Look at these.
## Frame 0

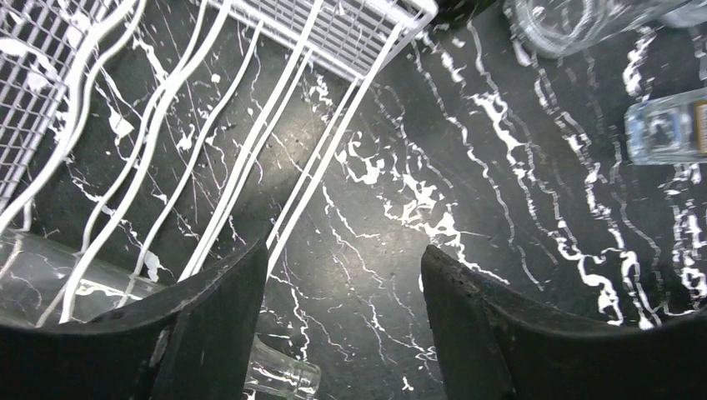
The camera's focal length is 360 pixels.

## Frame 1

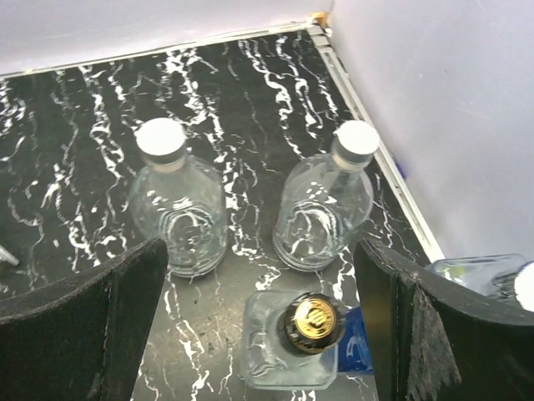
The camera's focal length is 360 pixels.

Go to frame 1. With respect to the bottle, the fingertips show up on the right side of the frame.
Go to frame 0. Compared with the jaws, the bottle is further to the right in the image.
